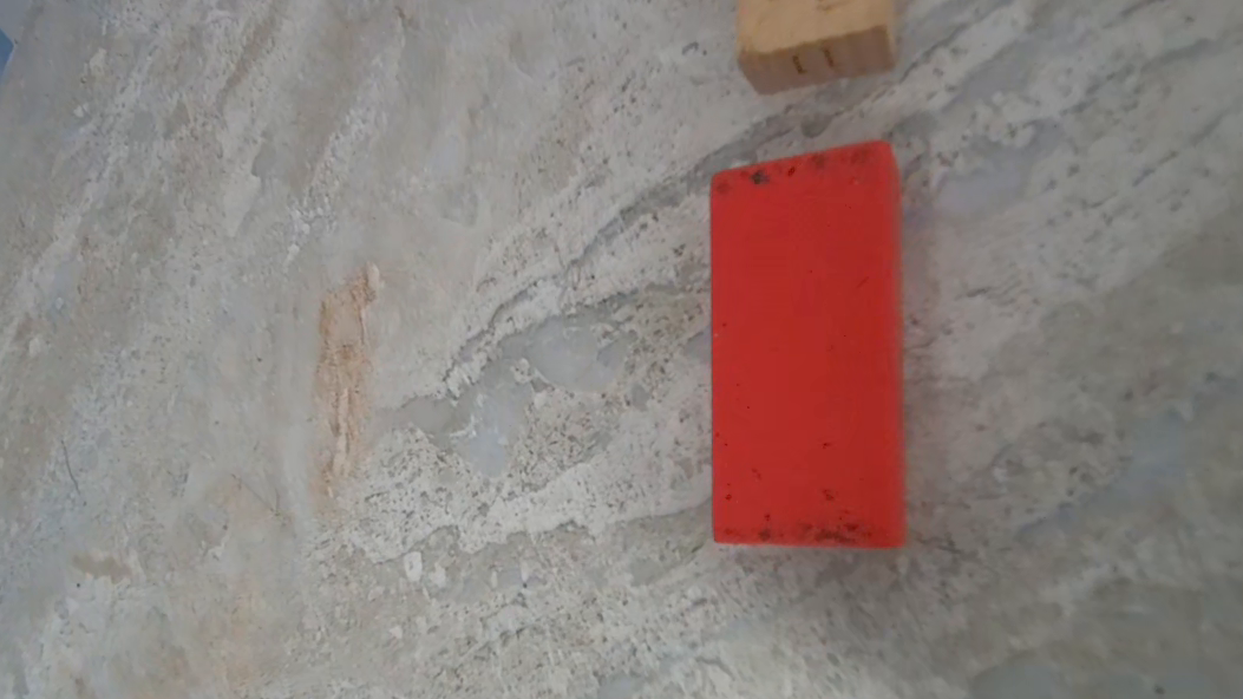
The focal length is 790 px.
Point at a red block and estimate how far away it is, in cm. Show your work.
Location: (806, 322)
Edge pixels: (803, 156), (810, 545)
Span in pixels = √((810 − 803)² + (545 − 156)²) = 389 px
Physical span ≈ 6.0 cm
Depth = focal length × physical span ÷ span in pixels = 790 × 6.0 ÷ 389 = 12.2 cm
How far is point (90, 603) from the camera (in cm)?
24.0
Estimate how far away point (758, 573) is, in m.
0.147
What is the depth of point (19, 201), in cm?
27.0
